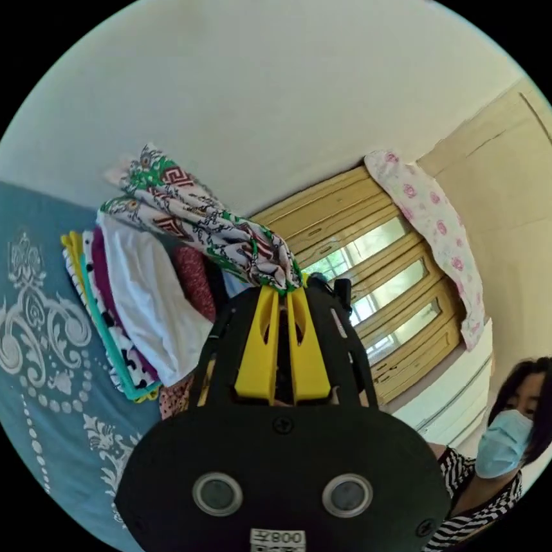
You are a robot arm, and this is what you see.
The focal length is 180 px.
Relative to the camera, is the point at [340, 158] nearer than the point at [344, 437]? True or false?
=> False
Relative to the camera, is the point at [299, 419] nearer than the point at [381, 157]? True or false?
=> True
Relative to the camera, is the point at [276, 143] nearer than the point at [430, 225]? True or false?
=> True
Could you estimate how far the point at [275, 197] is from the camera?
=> 117.3 cm
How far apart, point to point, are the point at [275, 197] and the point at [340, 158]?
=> 52.9 cm
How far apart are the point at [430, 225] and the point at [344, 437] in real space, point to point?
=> 172.1 cm
